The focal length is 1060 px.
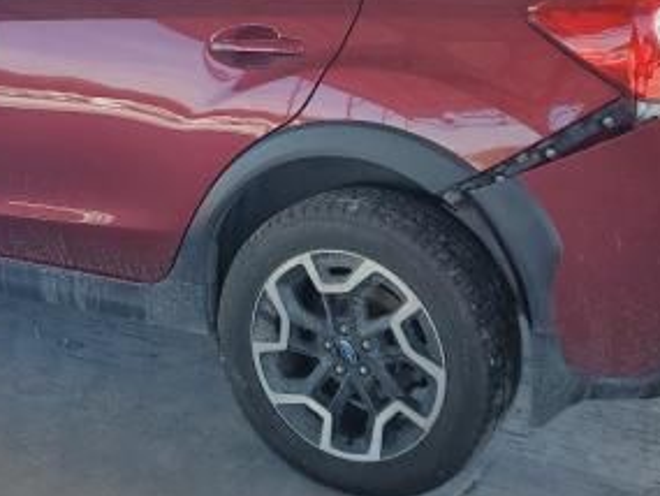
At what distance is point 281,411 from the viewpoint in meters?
2.62

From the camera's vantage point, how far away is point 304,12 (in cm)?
239

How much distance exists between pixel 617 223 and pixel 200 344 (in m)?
1.62

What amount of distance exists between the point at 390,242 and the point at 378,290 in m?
0.15

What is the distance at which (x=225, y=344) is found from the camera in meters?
2.64

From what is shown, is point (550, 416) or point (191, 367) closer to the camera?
point (550, 416)

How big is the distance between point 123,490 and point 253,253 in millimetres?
654

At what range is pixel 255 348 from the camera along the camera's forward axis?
2597 millimetres

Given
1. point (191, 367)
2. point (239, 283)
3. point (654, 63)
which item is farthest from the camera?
point (191, 367)

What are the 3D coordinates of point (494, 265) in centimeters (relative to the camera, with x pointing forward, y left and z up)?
(242, -36, -4)

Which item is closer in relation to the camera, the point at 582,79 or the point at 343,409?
the point at 582,79

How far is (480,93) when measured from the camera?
2.26 metres

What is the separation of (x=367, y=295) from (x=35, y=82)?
1.02m

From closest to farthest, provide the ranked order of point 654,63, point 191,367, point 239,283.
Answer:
point 654,63, point 239,283, point 191,367

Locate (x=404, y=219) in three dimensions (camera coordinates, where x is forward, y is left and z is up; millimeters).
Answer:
(2389, -162, 66)

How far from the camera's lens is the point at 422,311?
7.86ft

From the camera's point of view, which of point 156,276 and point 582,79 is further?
point 156,276

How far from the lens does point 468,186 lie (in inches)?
90.8

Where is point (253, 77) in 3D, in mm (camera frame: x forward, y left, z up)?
(2437, 177, 394)

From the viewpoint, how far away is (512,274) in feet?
7.80

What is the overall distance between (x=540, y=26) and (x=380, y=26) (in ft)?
1.13

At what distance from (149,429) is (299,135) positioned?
3.20ft

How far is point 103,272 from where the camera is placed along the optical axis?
2801 mm
